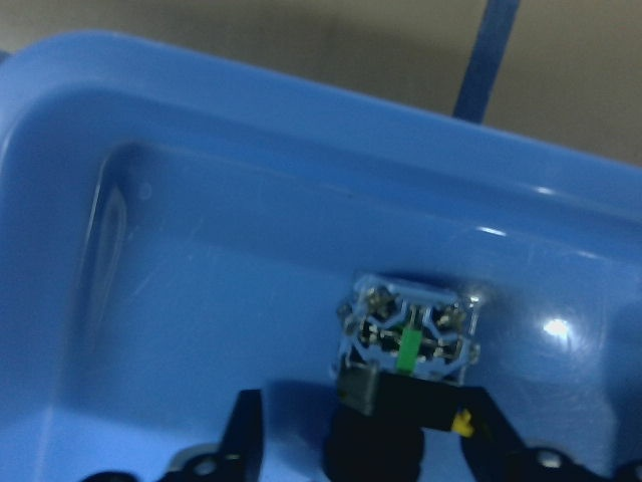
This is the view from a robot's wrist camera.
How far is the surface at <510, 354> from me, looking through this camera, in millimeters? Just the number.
156

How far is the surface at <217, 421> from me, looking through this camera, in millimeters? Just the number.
155

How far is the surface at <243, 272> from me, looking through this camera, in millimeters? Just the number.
150

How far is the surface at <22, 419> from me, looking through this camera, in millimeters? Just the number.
142

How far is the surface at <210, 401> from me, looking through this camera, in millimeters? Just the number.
154

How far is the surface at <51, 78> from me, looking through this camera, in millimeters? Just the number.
115

